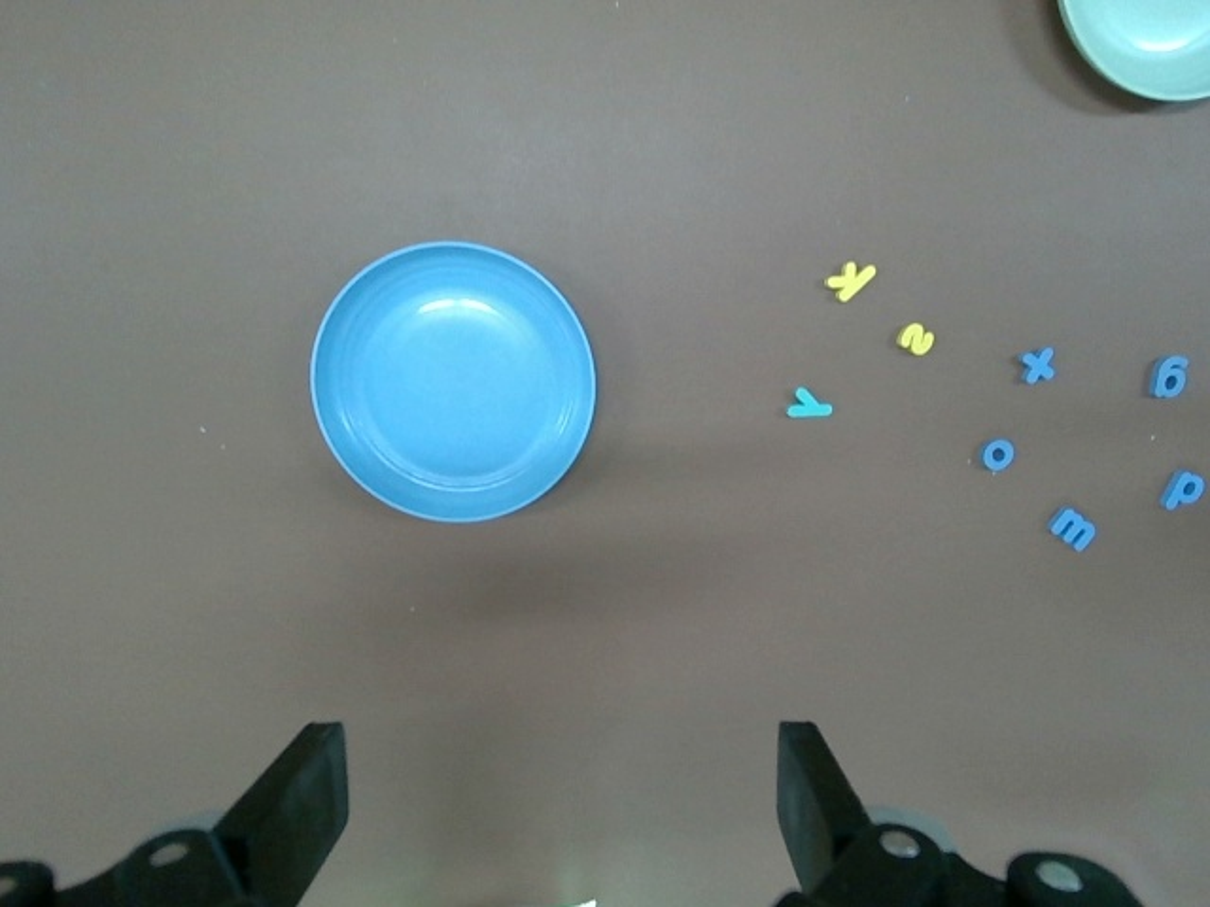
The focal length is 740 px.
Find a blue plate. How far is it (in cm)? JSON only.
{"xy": [450, 359], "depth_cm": 52.6}
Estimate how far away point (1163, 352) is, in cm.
57.6
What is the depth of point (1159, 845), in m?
0.68
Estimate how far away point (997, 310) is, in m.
0.56
